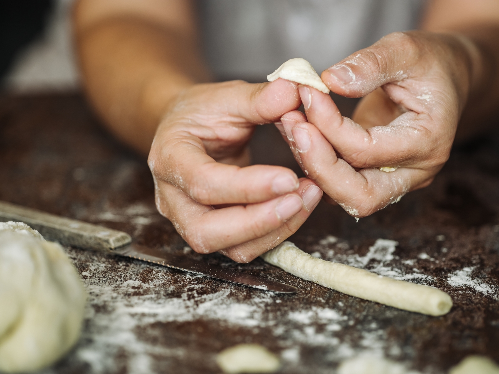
How long would a straight line from the metal knife blade at pixel x=200, y=268 to the dough at pixel x=359, y=281 be? Give it in millimeters.
Answer:
80
I'm wondering how far the surface at x=382, y=102 is from the surface at x=203, y=105. Give it in millimeters.
Answer:
101
What's the distance to the metal knife blade at pixel x=200, y=268 from the camera position? Give it in millimeters.
Answer:
335
